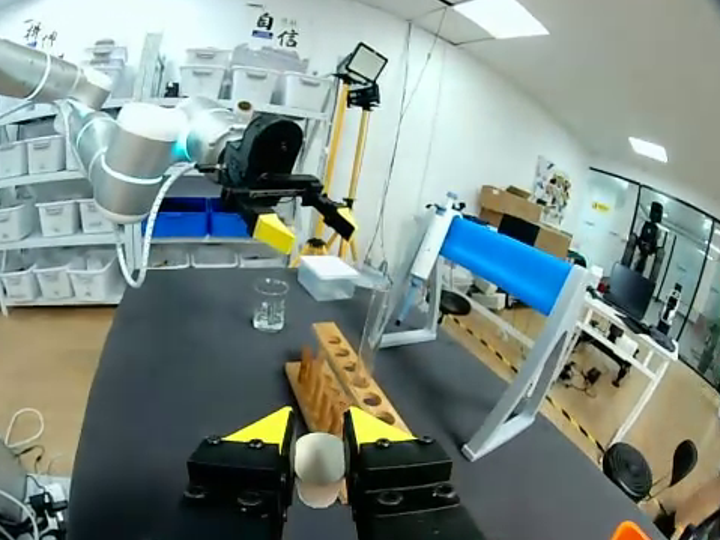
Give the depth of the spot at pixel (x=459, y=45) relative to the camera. It's roughly 260.9 centimeters from the lens.
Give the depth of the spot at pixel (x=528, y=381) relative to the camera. It's roughly 32.5 centimeters from the lens.
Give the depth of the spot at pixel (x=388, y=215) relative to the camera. It's roughly 296.7 centimeters from the lens.
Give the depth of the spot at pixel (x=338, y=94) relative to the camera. It's roughly 175.9 centimeters from the lens.
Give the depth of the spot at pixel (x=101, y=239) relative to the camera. It's roughly 146.9 centimeters from the lens.
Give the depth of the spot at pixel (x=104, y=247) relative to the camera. It's roughly 164.5 centimeters from the lens.
